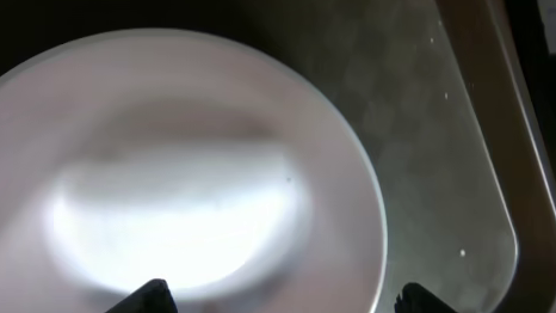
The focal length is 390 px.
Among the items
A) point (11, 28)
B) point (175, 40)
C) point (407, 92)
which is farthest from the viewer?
point (407, 92)

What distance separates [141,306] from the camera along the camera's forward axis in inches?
3.10

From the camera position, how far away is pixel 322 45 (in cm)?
14.1

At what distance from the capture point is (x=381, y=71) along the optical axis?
0.14m

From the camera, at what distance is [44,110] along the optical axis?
111 mm

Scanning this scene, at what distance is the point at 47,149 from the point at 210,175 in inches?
2.02

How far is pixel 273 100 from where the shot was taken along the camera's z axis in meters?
0.12

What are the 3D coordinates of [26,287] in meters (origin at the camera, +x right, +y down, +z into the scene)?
(-0.080, 0.042, 0.123)

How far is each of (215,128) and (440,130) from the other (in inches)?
3.49

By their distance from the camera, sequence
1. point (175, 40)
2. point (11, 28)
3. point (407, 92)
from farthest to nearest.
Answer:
1. point (407, 92)
2. point (11, 28)
3. point (175, 40)

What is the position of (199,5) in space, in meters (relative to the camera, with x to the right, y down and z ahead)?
(-0.026, -0.051, 0.133)

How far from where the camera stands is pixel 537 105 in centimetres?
15.1

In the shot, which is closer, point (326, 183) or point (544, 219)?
point (326, 183)

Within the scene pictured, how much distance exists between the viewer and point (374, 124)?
14.9 centimetres

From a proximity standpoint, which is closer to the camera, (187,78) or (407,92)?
(187,78)

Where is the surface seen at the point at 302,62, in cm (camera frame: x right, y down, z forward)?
(0.9, -3.4, 14.1)

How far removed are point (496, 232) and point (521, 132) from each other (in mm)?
47

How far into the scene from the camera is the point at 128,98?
0.400ft

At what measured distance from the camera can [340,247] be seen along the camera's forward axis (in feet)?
0.42

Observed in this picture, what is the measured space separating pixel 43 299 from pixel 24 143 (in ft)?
0.17

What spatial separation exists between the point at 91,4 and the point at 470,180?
15.7 cm

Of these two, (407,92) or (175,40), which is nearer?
(175,40)

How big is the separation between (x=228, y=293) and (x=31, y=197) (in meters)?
0.07
